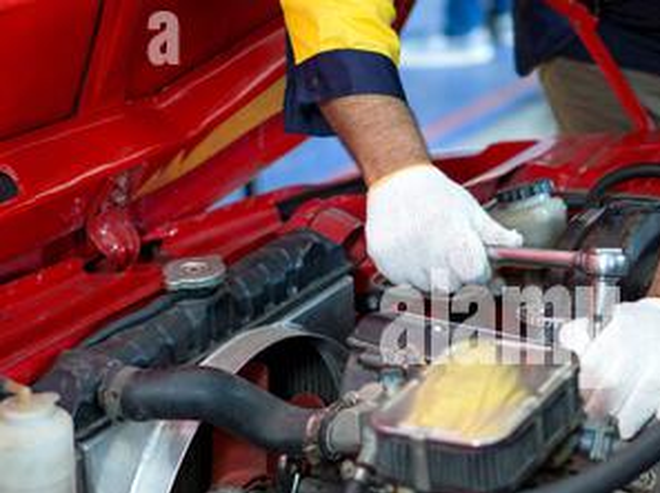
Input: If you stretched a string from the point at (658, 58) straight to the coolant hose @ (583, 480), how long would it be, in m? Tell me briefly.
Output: Estimated: 1.40 m.
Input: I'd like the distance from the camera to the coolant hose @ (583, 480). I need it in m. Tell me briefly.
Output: 1.80 m.
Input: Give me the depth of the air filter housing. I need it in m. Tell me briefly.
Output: Close to 1.82 m.
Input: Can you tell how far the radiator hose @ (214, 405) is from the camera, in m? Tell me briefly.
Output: Close to 2.03 m.
